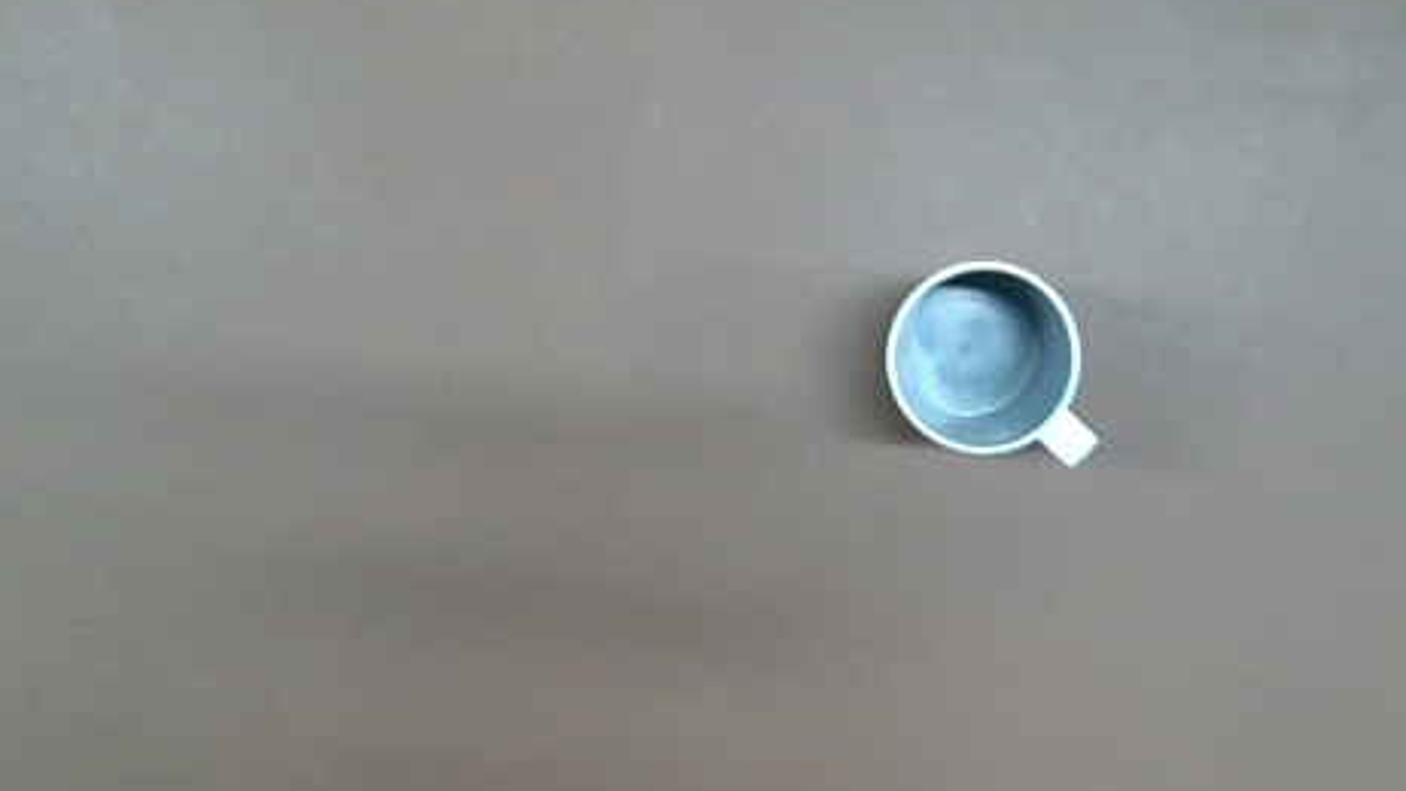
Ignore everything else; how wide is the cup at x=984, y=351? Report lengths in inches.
3.7 in
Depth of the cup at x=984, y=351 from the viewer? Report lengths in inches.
23.3 in
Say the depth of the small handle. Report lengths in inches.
23.6 in
